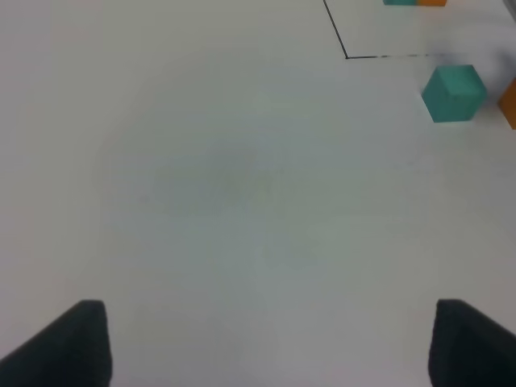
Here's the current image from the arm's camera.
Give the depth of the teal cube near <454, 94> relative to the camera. About 46.8cm.
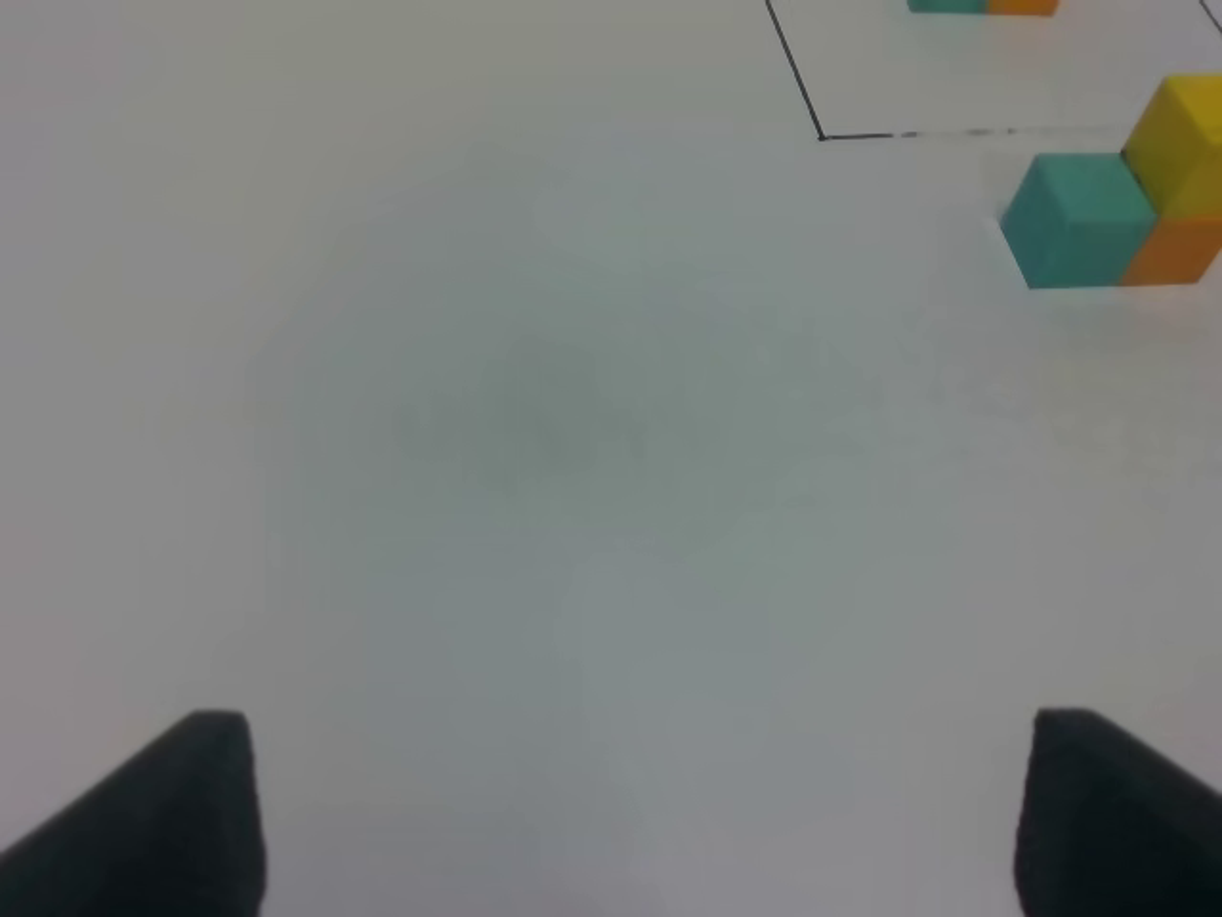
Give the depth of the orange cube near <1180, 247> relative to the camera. About 48.8cm.
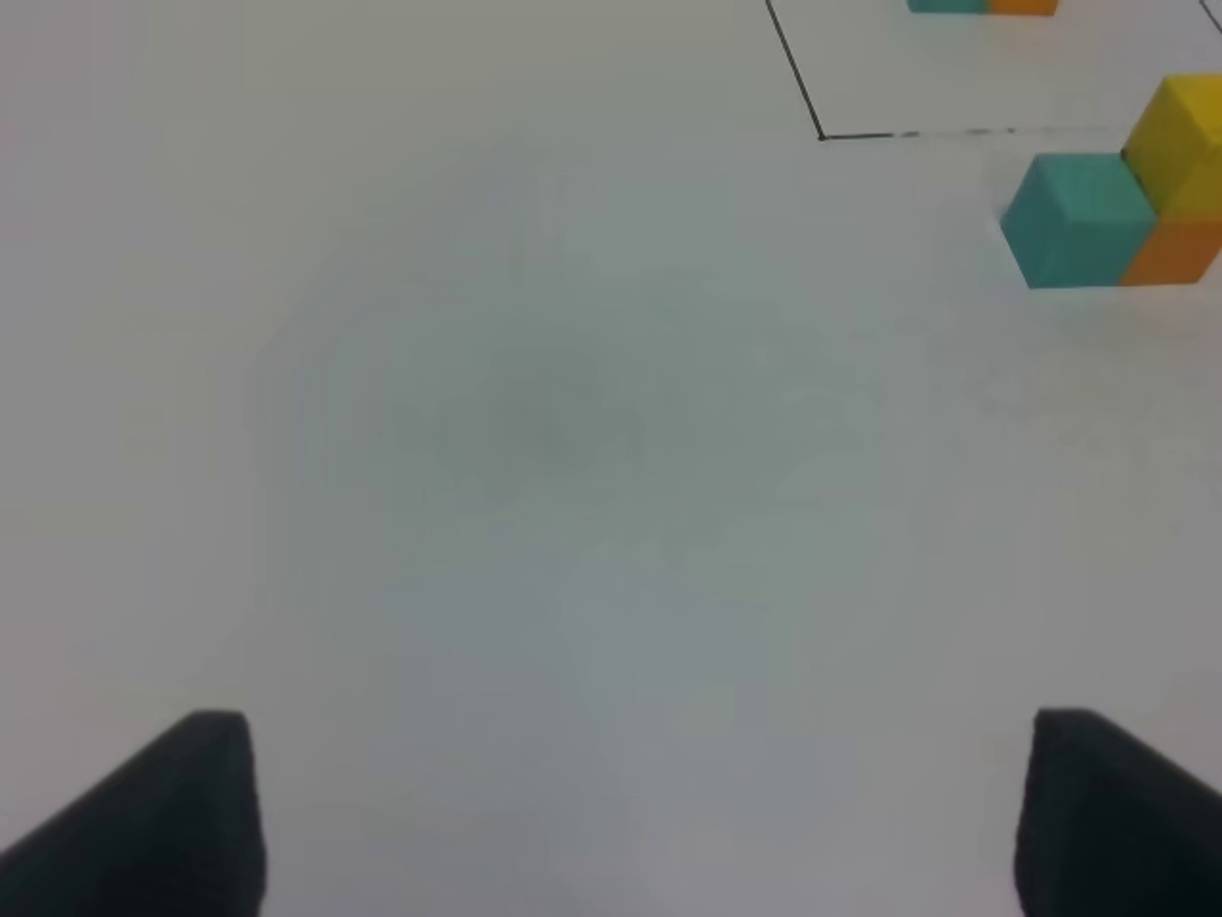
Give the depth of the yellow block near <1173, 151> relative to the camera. About 46.2cm.
